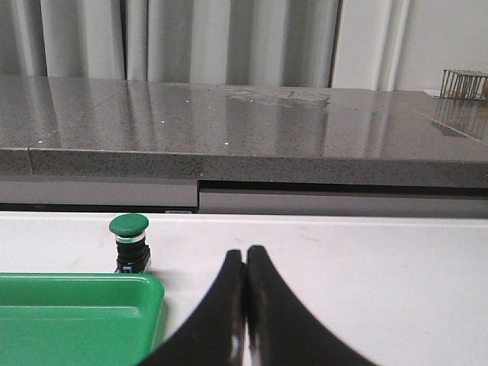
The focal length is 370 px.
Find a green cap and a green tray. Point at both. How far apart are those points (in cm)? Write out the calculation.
Green cap: at (127, 224), depth ≈ 38.7 cm
Green tray: at (62, 319), depth ≈ 36.5 cm
Gap across the image ≈ 10.5 cm
Depth gap = 38.7 - 36.5 = 2.2 cm
Straight-line distance = sqrt(gap across the image^2 + depth gap^2) = sqrt(10.5^2 + 2.2^2) = 10.7 cm
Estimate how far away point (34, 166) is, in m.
0.52
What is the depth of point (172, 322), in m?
0.37
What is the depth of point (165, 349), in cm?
6.6
